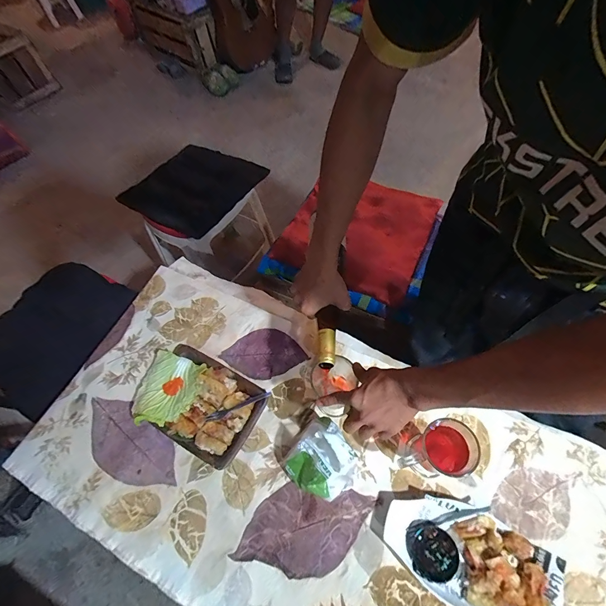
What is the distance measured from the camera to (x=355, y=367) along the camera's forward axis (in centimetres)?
51.6

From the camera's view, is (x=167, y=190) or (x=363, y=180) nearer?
(x=363, y=180)

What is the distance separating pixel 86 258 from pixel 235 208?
112.0 cm

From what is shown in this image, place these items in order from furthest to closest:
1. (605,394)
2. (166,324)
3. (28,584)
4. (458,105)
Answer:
(458,105), (28,584), (166,324), (605,394)

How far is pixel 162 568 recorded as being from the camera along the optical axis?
1.697 ft

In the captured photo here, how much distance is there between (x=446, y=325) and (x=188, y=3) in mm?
2714

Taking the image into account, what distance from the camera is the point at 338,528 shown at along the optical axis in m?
0.531

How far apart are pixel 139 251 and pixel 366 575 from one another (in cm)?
157.1

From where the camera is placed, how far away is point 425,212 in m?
0.910

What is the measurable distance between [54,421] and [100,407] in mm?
86

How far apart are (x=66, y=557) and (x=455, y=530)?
1.076 m

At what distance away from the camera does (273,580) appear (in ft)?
1.645

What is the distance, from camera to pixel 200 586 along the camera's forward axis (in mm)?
502

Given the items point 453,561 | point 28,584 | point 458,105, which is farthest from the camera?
point 458,105

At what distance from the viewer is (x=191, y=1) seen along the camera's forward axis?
83.39 inches

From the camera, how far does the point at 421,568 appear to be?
1.592ft

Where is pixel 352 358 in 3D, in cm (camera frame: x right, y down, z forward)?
(10.1, 11.4, 67.5)

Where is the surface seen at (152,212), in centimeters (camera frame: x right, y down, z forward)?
(-46.3, -27.7, 101.0)

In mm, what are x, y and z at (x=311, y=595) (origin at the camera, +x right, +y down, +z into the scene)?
(13, 436, 490)

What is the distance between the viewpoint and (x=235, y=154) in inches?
77.97

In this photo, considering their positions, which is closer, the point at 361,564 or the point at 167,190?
the point at 361,564

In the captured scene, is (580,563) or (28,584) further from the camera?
(28,584)

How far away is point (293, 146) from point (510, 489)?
2.006m
